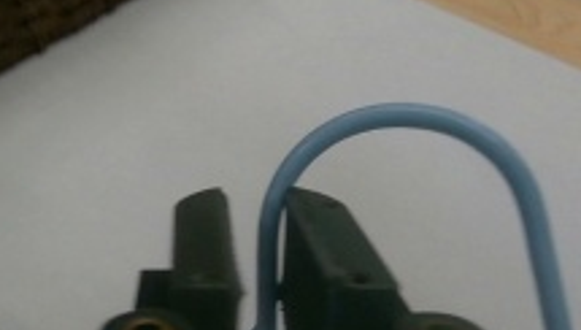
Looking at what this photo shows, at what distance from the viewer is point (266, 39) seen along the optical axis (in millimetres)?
341

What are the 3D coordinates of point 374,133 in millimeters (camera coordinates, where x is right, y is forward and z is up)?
(39, 298, 15)

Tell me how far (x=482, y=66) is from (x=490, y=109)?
0.034 meters

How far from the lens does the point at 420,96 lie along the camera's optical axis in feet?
1.048

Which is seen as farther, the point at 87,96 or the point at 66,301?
the point at 87,96

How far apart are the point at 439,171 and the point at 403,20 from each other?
0.114 meters

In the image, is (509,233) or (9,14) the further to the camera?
(9,14)

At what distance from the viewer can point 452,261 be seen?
25.4cm

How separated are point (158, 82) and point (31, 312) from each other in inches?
5.60

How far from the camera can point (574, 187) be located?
28.5 centimetres

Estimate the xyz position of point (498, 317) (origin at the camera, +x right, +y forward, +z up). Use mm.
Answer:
(79, 238, -60)

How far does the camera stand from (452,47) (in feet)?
1.136

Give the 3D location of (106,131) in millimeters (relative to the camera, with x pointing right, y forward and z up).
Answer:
(-93, 288, 17)

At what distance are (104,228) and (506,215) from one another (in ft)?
0.579

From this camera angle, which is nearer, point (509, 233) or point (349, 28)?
point (509, 233)

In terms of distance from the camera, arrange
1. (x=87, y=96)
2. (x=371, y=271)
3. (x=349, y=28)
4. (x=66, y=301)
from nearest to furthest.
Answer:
(x=371, y=271) → (x=66, y=301) → (x=87, y=96) → (x=349, y=28)

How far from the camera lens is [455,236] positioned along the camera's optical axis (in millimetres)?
262

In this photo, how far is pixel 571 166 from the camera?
0.963 ft

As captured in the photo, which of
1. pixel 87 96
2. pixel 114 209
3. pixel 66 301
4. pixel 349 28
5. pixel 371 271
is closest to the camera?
pixel 371 271

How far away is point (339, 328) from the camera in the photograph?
0.072 meters

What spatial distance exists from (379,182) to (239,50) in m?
0.115

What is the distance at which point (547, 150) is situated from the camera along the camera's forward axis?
0.300 m

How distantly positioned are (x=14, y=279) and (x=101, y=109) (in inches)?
4.09
